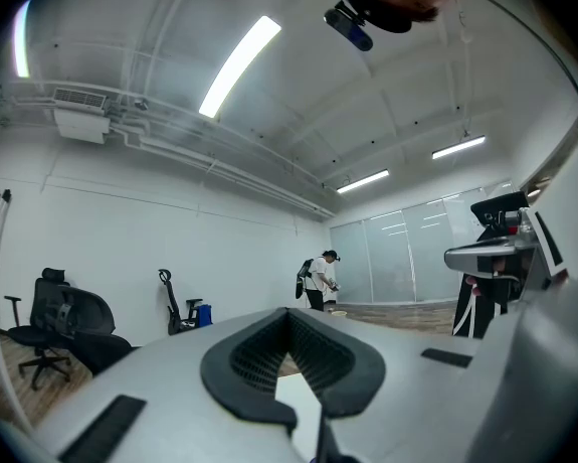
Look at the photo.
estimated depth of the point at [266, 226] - 3.40 metres
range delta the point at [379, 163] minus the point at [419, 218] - 0.57 metres
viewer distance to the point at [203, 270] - 2.20 metres
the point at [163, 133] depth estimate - 1.75 metres
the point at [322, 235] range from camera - 5.04 metres
